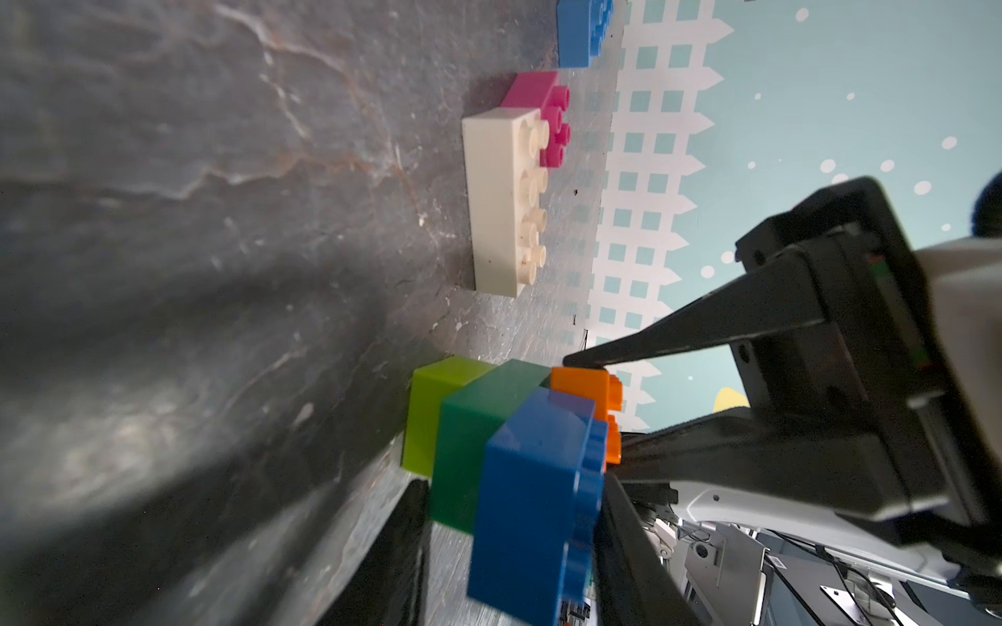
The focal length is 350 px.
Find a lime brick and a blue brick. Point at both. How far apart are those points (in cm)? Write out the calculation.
Lime brick: at (440, 379), depth ≈ 11.2 cm
Blue brick: at (530, 564), depth ≈ 8.3 cm
Difference across the image ≈ 4.4 cm
Depth difference = 11.2 - 8.3 = 2.9 cm
Distance = sqrt(difference across the image^2 + depth difference^2) = sqrt(4.4^2 + 2.9^2) = 5.3 cm
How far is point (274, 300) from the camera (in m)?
0.065
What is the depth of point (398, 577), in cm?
6.6
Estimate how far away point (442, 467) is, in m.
0.098
